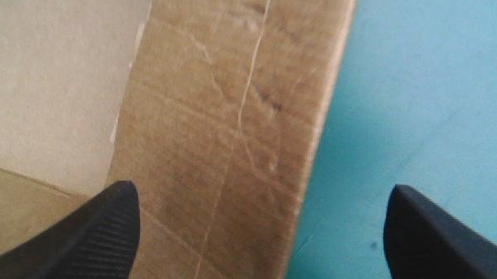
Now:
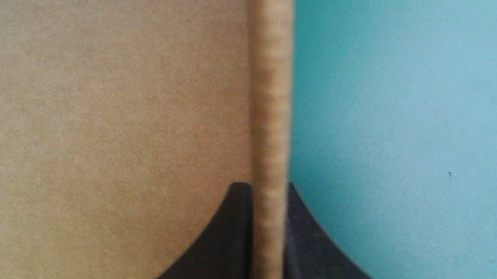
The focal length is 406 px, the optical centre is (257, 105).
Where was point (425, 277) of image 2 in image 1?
[430, 91]
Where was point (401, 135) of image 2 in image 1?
out of view
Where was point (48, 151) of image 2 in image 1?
out of view
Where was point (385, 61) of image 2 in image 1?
out of view
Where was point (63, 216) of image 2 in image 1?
out of view
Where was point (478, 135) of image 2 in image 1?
out of view
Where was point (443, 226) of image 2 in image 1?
[459, 24]
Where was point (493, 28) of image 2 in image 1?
out of view
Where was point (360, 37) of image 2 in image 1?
out of view
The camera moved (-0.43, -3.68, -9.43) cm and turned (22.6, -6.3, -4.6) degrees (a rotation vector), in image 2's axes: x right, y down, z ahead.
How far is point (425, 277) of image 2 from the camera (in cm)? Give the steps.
Same point in image 1: (430, 91)
Lens distortion: small
Without the rotation = (430, 91) rotated by (-22.6, 6.3, 4.6) degrees = (496, 281)
Parallax in x = 496 - 425 = 71 px
Pixels from centre = 496 - 257 = 239 px
Depth = (focal length * move right - pixels from centre * move ahead) / parallax = (406 * (-0.43) - 239 * (-9.43)) / 71 = (-174.58 - (-2253.77)) / 71 = 2079.19 / 71 = 29.3 cm
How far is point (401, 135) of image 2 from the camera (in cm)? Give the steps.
Same point in image 1: out of view, so can't triangulate
Depth ≈ 32.7 cm
